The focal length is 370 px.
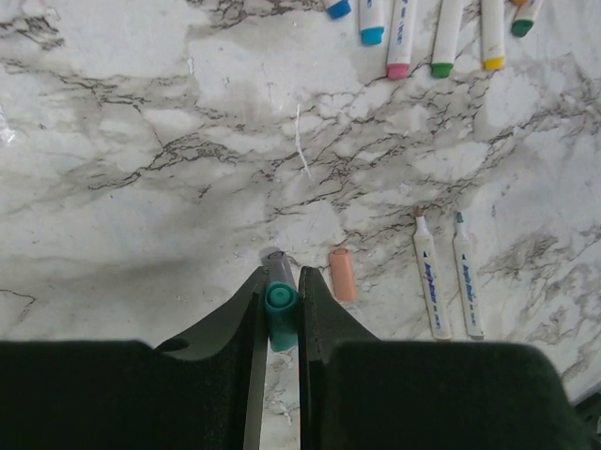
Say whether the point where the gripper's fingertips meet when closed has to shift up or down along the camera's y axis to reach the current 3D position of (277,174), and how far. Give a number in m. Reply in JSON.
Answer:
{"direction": "up", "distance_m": 0.048}

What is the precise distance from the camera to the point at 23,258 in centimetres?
14.7

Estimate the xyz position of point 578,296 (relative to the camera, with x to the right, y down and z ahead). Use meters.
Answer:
(0.295, 0.072, 0.390)

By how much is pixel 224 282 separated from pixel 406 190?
0.131 meters

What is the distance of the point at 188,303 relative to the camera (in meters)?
0.183

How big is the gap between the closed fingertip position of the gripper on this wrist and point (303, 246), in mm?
62

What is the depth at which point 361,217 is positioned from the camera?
0.227m

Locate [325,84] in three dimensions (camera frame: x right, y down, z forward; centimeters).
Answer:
(1.2, -7.9, 19.9)

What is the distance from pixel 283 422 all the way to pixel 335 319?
0.547 feet

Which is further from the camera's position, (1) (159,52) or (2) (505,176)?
(2) (505,176)

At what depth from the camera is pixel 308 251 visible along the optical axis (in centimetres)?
21.3

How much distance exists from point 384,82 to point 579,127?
0.235 meters

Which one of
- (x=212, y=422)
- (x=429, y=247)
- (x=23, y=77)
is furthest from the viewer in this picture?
(x=429, y=247)

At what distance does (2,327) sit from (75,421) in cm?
15.8

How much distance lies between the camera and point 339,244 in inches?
8.75

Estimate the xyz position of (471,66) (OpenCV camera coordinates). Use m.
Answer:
(0.116, -0.113, 0.252)

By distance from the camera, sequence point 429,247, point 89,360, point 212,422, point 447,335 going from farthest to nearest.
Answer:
point 447,335 > point 429,247 > point 212,422 > point 89,360

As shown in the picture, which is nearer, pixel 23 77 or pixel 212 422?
pixel 212 422

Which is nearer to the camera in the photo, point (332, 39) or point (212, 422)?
point (212, 422)

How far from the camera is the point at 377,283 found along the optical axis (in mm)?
243

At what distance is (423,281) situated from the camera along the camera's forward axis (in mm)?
261

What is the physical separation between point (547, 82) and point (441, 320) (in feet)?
0.699

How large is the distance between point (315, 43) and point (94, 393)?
0.198m

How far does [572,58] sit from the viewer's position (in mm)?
309

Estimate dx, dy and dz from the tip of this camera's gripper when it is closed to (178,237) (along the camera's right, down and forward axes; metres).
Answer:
(-0.052, -0.015, 0.026)

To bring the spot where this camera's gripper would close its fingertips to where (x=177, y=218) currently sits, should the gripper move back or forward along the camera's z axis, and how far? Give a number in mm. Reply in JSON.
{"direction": "forward", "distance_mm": 24}

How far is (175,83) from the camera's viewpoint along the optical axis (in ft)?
0.534
